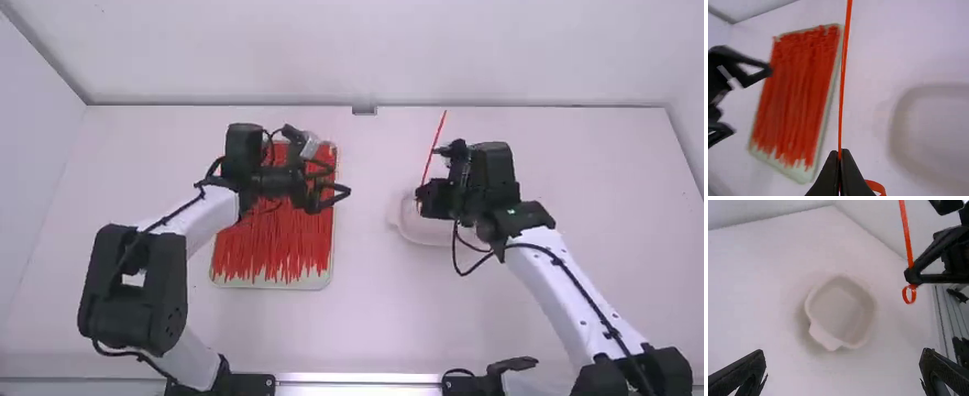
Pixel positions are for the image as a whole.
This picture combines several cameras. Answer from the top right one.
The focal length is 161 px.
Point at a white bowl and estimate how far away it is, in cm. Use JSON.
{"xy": [936, 130], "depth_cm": 23.5}
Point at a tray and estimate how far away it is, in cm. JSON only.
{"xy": [795, 96], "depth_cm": 40.2}
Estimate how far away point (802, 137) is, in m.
0.366
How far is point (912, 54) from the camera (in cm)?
27.8
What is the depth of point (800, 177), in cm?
35.4
